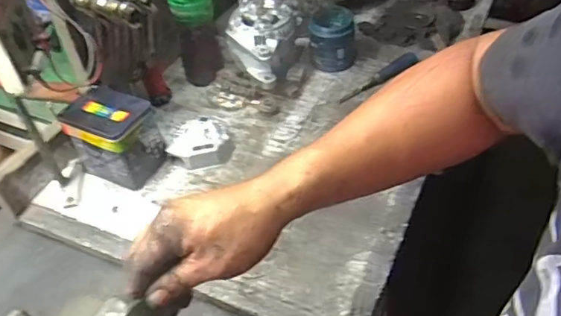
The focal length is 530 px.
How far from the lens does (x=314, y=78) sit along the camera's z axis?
1062 mm

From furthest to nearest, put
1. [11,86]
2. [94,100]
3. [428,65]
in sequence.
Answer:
1. [94,100]
2. [11,86]
3. [428,65]

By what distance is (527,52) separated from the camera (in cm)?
36.0

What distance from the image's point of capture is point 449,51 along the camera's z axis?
17.79 inches

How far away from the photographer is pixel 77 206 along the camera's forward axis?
0.880m

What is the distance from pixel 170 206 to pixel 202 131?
0.530 m

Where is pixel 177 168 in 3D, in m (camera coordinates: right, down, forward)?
(-0.177, 0.017, 0.915)

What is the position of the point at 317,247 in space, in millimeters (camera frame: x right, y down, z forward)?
(55, 132, 779)

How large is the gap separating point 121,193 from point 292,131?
31.6 cm

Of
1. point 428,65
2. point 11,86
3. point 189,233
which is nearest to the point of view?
point 189,233

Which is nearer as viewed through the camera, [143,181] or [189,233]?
[189,233]

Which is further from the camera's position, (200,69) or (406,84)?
(200,69)

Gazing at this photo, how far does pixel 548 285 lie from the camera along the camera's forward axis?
1.057ft

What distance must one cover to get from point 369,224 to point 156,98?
0.496 m

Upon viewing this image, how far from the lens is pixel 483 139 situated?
468mm

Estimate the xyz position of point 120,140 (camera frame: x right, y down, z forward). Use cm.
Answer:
(-24.4, -2.7, 81.3)

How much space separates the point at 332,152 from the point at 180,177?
1.701 feet

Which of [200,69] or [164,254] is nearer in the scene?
[164,254]

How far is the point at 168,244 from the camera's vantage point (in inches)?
16.04

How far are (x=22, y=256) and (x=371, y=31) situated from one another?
813 millimetres

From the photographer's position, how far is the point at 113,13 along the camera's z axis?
0.809 meters

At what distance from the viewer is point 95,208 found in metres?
0.876

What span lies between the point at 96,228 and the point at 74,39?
30.1cm
